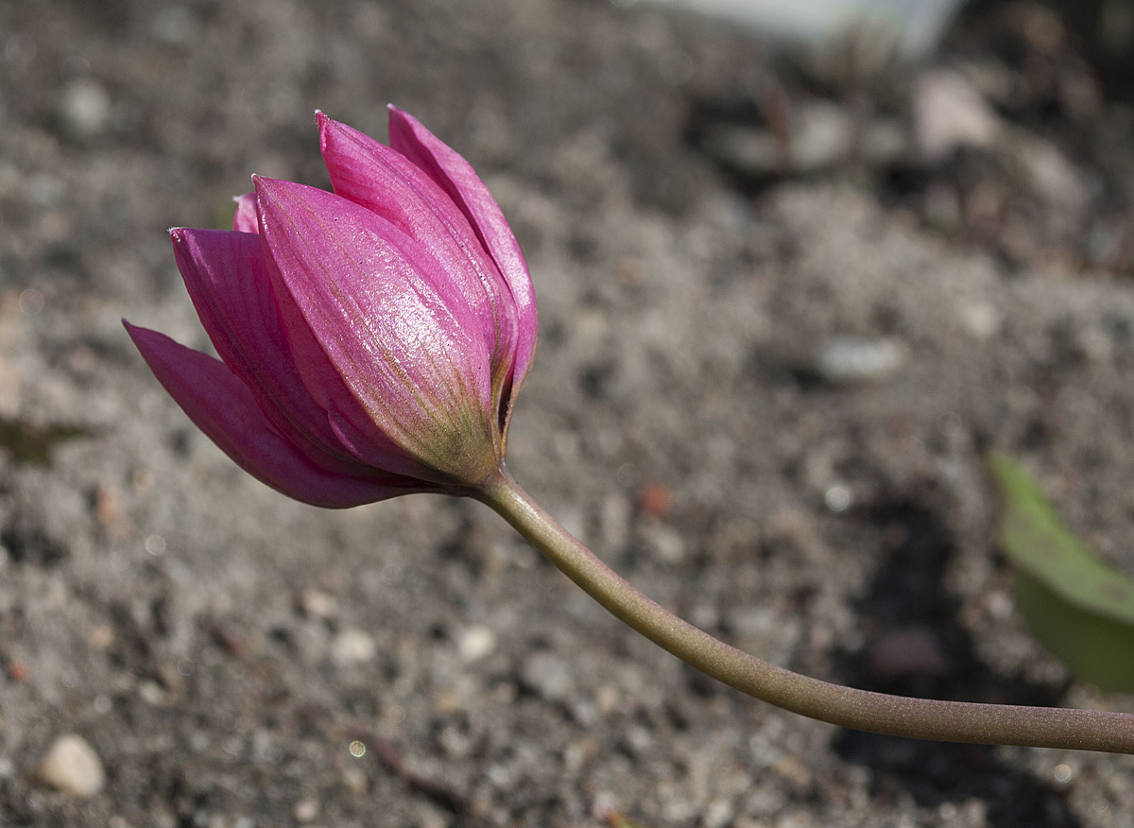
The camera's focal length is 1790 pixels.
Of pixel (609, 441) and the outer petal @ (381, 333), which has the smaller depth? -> The outer petal @ (381, 333)
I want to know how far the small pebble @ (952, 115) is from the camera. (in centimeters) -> About 31.7 cm
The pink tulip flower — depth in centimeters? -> About 14.7 cm
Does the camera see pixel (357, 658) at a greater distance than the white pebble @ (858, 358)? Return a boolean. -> False
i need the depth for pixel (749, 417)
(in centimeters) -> About 26.0 cm
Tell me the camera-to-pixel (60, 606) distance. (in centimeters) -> About 20.9 cm
